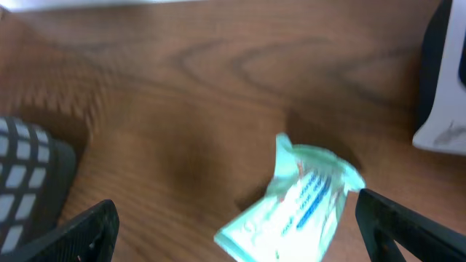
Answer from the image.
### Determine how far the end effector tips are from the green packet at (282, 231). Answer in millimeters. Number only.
105

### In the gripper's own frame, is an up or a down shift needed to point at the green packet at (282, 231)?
down

